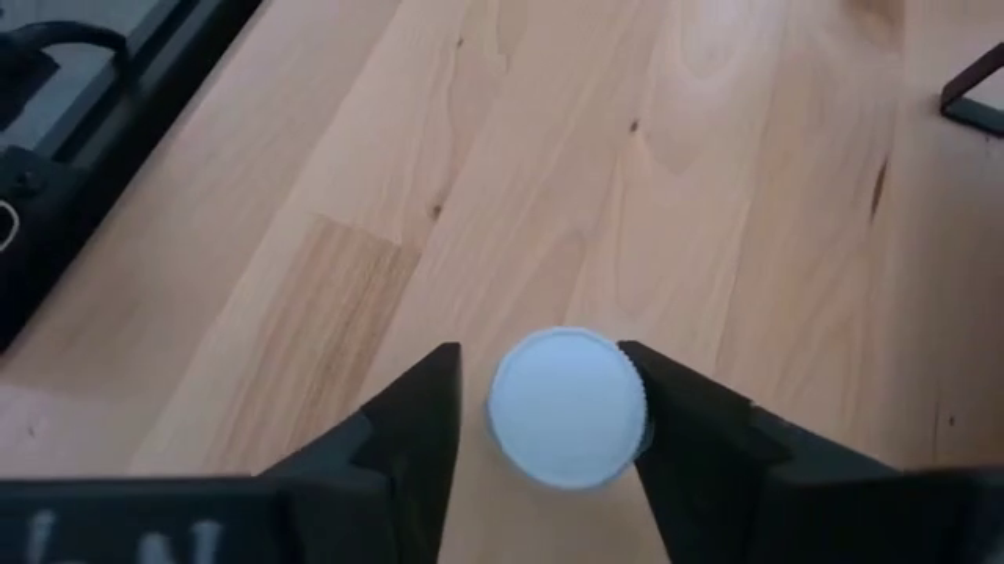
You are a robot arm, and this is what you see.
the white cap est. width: 2.5 centimetres
